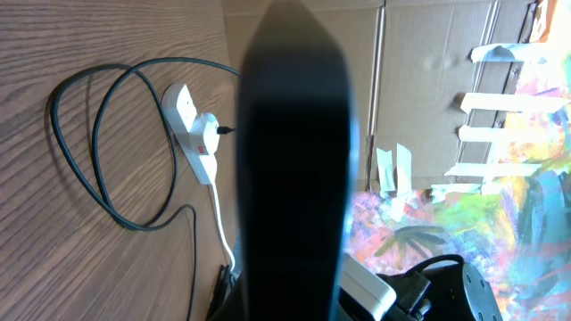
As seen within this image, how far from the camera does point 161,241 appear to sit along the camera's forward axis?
0.40 metres

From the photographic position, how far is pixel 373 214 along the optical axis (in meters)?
1.14

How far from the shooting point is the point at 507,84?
34.97 inches

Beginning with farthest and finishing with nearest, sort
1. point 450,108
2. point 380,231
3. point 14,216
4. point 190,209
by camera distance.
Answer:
1. point 380,231
2. point 450,108
3. point 190,209
4. point 14,216

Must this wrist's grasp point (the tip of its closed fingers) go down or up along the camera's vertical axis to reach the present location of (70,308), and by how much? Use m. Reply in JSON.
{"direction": "down", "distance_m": 0.089}

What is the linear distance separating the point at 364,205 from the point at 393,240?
23.2 cm

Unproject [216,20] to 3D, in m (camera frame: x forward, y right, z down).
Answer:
(0.718, -0.174, -0.351)

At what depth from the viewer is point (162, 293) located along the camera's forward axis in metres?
0.40

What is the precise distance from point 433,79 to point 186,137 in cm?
77.0

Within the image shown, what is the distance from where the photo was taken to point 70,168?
0.802 feet

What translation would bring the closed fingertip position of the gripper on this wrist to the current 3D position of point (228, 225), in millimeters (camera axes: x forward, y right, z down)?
(660, -149, 133)

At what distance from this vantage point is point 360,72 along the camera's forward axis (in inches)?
34.34

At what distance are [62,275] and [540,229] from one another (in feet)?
5.05

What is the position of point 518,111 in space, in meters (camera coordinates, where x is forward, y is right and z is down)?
(0.931, 0.754, -0.160)

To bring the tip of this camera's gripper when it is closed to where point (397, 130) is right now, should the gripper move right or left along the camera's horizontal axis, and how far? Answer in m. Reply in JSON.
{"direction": "right", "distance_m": 0.370}

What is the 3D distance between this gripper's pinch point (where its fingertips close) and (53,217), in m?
0.23

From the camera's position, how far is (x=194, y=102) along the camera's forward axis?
54.9cm

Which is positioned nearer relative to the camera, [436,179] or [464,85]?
[464,85]

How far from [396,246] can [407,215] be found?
0.17 metres

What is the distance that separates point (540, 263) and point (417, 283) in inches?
57.11

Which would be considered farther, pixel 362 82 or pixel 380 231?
pixel 380 231

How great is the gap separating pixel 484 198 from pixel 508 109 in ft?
1.17

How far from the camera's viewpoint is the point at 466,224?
1.16 meters

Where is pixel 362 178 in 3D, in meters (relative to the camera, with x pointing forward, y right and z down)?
(1.055, 0.277, 0.064)

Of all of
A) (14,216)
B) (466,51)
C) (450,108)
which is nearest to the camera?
(14,216)

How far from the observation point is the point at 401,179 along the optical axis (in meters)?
1.06

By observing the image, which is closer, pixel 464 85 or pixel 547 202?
pixel 464 85
